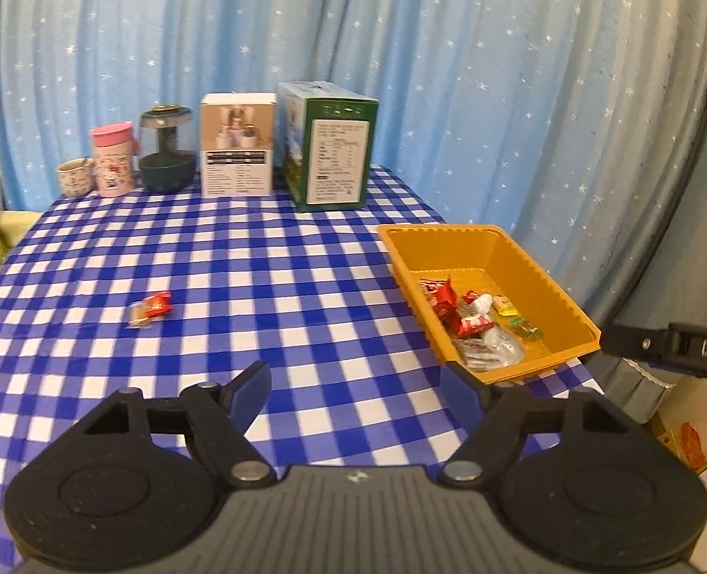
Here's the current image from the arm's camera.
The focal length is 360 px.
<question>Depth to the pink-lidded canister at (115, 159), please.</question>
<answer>Roughly 22.2 in.</answer>
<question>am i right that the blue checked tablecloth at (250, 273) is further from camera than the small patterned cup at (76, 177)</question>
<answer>No.</answer>
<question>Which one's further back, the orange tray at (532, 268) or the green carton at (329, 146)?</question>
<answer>The green carton.</answer>
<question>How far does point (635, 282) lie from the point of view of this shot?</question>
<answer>Roughly 40.2 in.</answer>
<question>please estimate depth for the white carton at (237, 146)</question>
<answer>Roughly 23.0 in.</answer>
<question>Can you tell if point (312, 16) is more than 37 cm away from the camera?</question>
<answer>Yes.</answer>
